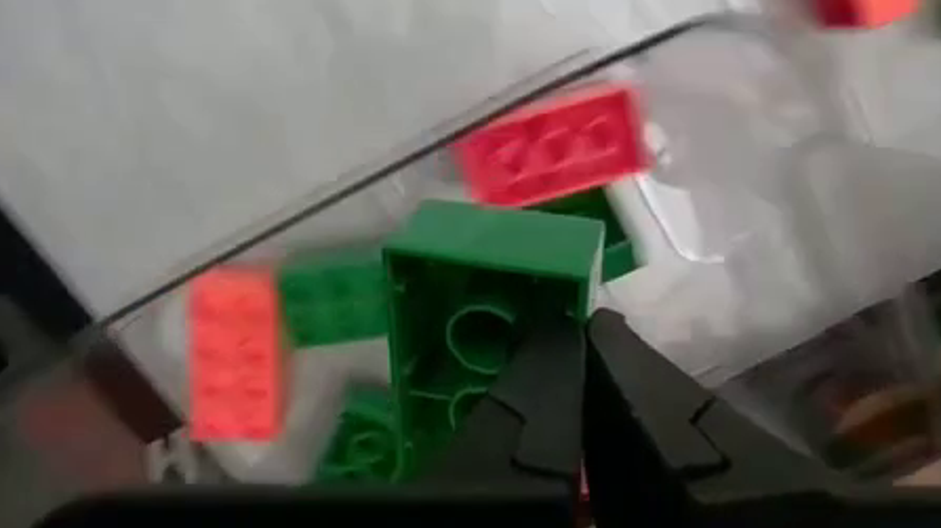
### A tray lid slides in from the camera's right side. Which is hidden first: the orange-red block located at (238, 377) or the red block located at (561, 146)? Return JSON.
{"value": "the red block"}

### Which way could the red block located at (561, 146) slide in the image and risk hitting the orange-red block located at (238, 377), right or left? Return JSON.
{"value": "left"}

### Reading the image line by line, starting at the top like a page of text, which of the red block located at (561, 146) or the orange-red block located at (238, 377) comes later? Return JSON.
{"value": "the orange-red block"}

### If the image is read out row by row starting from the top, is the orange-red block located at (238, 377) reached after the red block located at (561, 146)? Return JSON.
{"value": "yes"}

